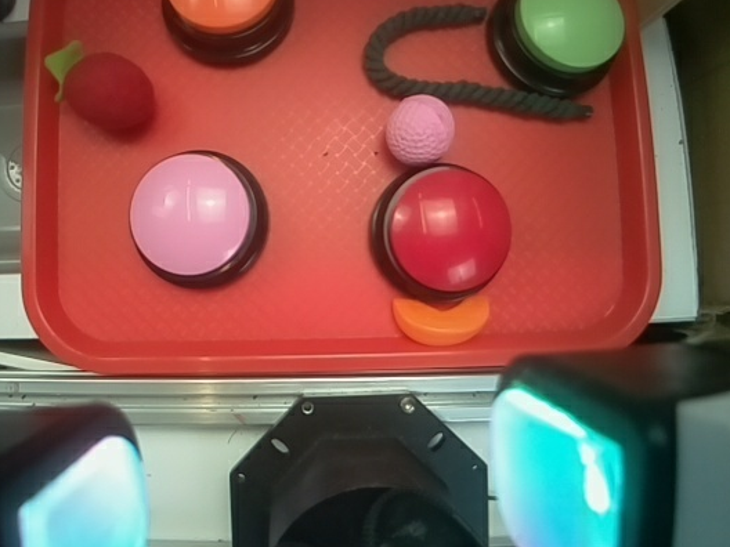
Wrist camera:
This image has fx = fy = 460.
depth from camera for the red-topped button @ <448, 228>
Answer in cm. Just the number.
26.3

Depth reading at the green-topped button @ <563, 24> in cm? Just the number.
27.6

Depth estimate for the surface at <466, 424>, please. Answer in cm. Just the number.
29.3

Camera distance of the surface at <212, 191> in cm? Just the number.
25.1

The red tray @ <313, 330> vs the pink button @ <194, 218>, which is nearer the lens?
pink button

So how far away from us is the small pink knitted ball @ <420, 130> in this picture in cm? Just the number.
26.0

